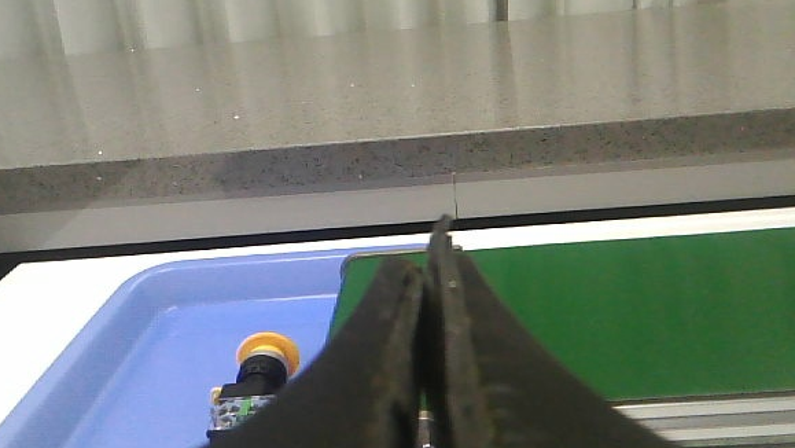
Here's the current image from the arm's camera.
- To place a caption next to the long green conveyor belt at [735, 312] outside the gap between the long green conveyor belt at [735, 312] and the gripper, should it sit to the left or right of the long green conveyor belt at [735, 312]?
= right
- Looking at this photo directly, which side of the picture is the blue tray at [118, 407] on, left or right?
= left
